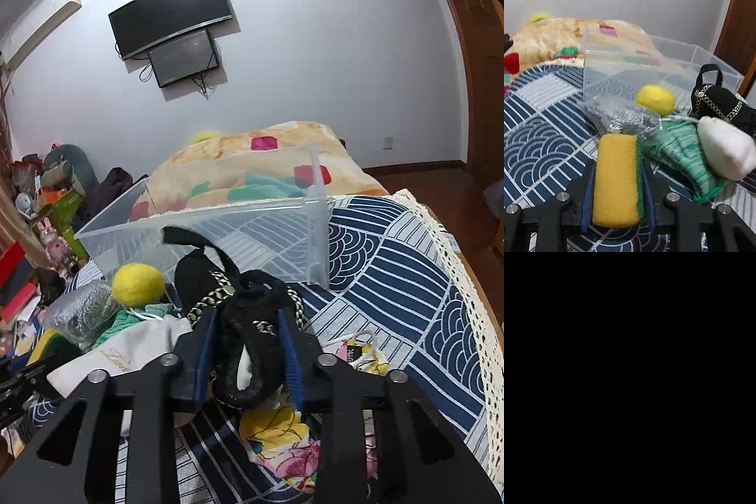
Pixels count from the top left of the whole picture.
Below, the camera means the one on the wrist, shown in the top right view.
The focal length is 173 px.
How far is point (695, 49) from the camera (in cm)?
34.5
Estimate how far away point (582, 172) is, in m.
0.15
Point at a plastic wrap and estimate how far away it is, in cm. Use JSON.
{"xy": [627, 116], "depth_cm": 14.8}
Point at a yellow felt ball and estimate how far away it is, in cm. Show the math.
Position in the image: (655, 100)
Endpoints: (639, 90), (675, 108)
Apparent span = sqrt((675 - 639)^2 + (108 - 90)^2) = 40 px
True span: about 4.7 cm
Depth = focal length * true span / apparent span = 173 * 4.7 / 40 = 20.3 cm
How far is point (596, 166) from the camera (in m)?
0.10
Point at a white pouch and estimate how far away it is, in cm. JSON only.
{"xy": [727, 150], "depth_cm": 11.9}
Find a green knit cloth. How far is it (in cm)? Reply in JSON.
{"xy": [680, 153], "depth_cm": 16.1}
